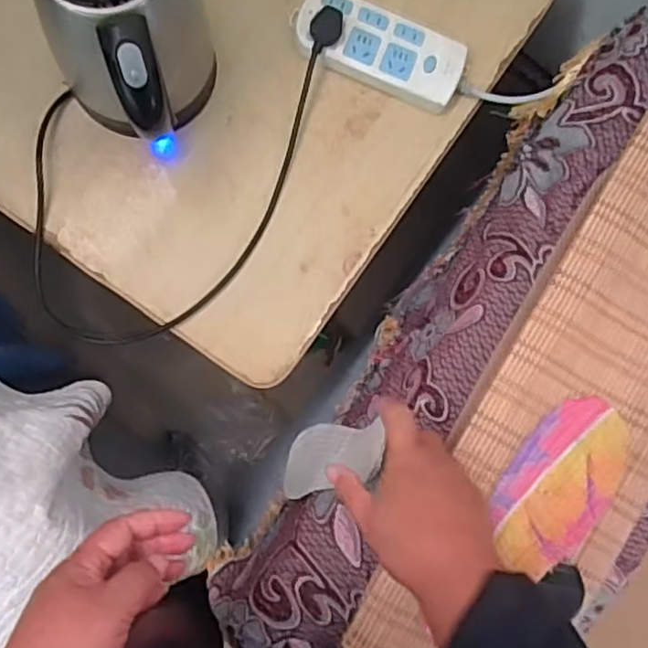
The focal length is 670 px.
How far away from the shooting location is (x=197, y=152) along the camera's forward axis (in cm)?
71.7

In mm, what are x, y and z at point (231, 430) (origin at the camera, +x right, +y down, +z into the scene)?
(-156, 178, 1130)

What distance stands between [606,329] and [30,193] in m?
0.57

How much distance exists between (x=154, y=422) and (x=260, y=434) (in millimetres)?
190

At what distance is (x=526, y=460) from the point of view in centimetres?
56.7

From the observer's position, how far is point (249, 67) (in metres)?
0.72

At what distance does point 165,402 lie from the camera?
1.16 meters

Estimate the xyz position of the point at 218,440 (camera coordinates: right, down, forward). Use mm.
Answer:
(-176, 195, 1123)

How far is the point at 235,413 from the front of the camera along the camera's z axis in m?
1.15

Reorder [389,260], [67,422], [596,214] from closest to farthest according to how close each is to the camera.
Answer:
[596,214]
[67,422]
[389,260]

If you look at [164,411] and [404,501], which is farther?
[164,411]

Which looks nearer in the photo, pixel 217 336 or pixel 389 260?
pixel 217 336

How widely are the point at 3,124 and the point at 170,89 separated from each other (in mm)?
193

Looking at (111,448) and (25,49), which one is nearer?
(25,49)

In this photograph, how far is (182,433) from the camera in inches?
45.29

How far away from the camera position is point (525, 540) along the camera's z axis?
21.70 inches

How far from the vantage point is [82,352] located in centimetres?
109.6

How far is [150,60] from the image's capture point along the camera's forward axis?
1.683ft

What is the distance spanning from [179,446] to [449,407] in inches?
24.99

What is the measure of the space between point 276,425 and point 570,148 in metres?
0.68

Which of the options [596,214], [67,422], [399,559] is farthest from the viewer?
[67,422]

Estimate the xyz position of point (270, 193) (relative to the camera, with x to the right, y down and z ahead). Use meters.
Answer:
(-0.058, -0.142, 0.725)

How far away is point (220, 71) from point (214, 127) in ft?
0.21
